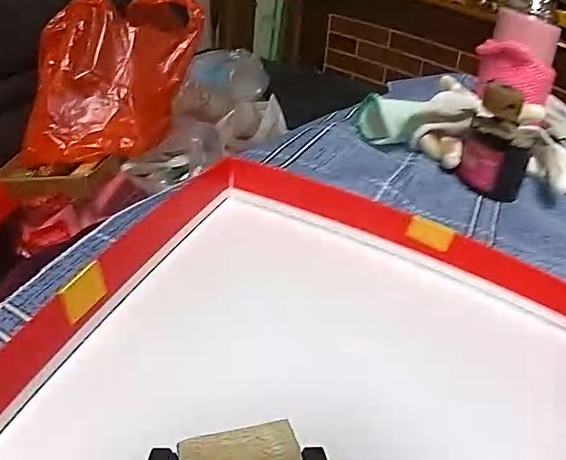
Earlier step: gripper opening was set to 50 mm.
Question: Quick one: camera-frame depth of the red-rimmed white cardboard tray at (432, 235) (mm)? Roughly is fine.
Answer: 275 millimetres

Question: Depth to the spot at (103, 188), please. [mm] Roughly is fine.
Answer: 745 millimetres

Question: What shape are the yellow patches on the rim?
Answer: They are roughly rectangular.

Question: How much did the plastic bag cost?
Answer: I can't tell its price from a photo.

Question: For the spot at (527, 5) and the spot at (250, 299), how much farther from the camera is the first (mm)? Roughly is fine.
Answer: 194 millimetres

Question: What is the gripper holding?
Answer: It seems to be holding a pale tan, block-like object between its black fingertips.

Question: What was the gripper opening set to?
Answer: 50 mm

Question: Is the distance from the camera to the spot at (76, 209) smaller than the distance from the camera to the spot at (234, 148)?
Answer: yes

